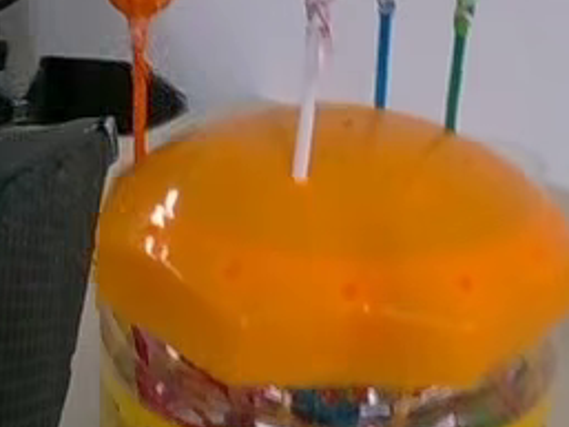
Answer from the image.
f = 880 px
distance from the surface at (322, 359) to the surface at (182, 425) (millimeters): 43
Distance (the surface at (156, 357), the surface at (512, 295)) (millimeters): 88
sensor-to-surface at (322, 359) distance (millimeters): 208
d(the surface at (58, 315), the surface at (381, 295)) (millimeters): 130
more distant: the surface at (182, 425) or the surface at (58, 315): surface at (182, 425)
